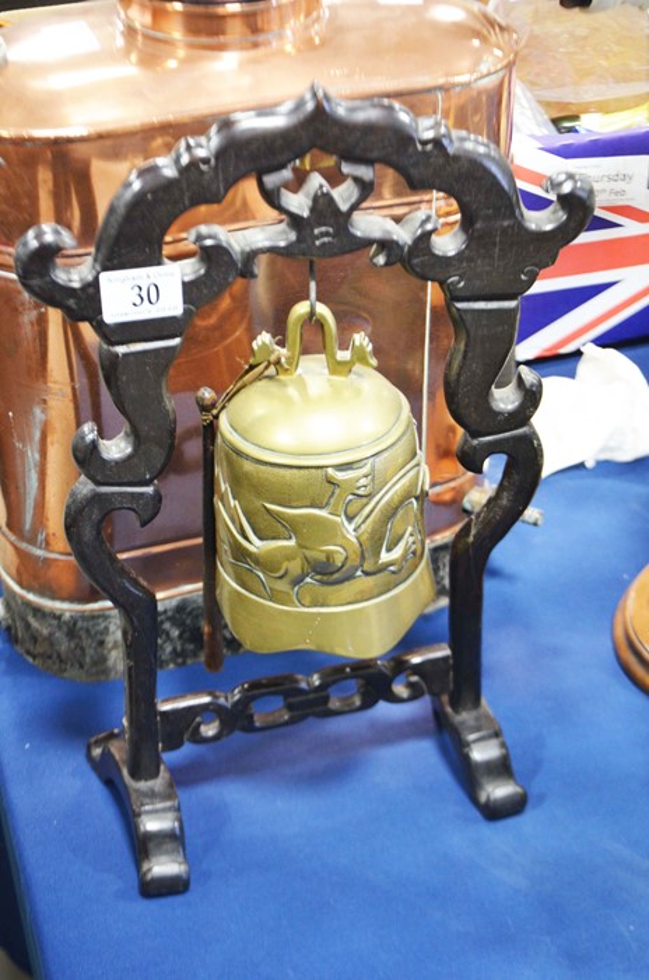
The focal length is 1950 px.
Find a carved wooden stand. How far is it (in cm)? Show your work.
Location: (146, 408)
Endpoints: (179, 889), (358, 105)
Apparent span = sqrt((358 - 179)^2 + (889 - 105)^2) = 804 px
Real span: about 45.8 cm
Depth = focal length * real span / apparent span = 1950 * 45.8 / 804 = 111.1 cm
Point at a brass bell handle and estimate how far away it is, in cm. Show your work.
Location: (327, 342)
Endpoints: (287, 329), (375, 361)
Apparent span = sqrt((375 - 287)^2 + (361 - 329)^2) = 94 px
Real span: about 5.5 cm
Depth = focal length * real span / apparent span = 1950 * 5.5 / 94 = 114.1 cm
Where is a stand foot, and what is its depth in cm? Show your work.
Location: (147, 816)
Endpoints: (109, 732), (179, 892)
Apparent span = sqrt((179 - 109)^2 + (892 - 732)^2) = 175 px
Real span: about 11.1 cm
Depth = focal length * real span / apparent span = 1950 * 11.1 / 175 = 123.7 cm
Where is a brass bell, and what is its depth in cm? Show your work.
Location: (319, 500)
Endpoints: (308, 301), (327, 651)
Apparent span = sqrt((327 - 308)^2 + (651 - 301)^2) = 351 px
Real span: about 20.8 cm
Depth = focal length * real span / apparent span = 1950 * 20.8 / 351 = 115.6 cm
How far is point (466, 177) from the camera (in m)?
1.073
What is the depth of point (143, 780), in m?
1.260
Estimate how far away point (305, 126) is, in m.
1.033
